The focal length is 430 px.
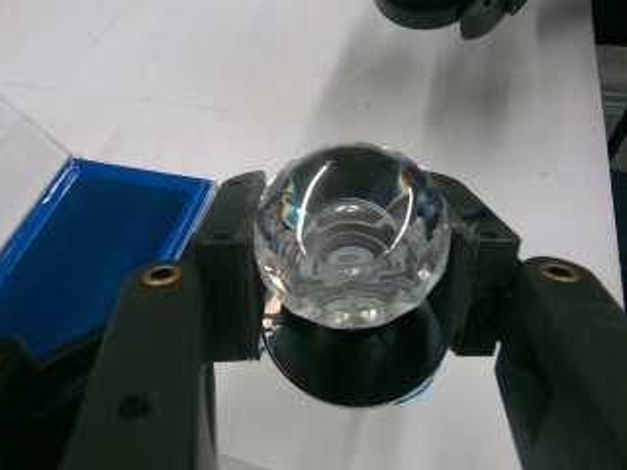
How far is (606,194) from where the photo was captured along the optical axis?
8.19 inches

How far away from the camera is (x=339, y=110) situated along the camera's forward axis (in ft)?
0.832

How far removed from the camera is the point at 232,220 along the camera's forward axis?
0.290ft

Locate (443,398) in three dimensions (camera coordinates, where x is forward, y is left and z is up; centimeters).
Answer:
(16.3, -5.0, -6.3)

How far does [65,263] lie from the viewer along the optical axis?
0.193 m

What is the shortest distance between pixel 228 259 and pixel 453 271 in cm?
4.7

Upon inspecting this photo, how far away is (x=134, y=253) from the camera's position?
0.193 m

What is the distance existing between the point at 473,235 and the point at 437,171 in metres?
0.148

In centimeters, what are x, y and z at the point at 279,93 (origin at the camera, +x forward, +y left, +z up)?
(26.7, 2.2, 9.0)

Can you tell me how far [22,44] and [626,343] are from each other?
16.10 inches

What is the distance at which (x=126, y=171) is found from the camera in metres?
0.221

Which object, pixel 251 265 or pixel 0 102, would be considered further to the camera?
pixel 0 102

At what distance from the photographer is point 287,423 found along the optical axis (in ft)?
0.534

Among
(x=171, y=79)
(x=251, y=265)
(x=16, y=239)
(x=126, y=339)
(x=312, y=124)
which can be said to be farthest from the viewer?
(x=171, y=79)

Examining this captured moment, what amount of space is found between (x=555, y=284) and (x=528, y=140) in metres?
0.184

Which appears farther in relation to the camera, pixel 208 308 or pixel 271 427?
pixel 271 427

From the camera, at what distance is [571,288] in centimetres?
7.2
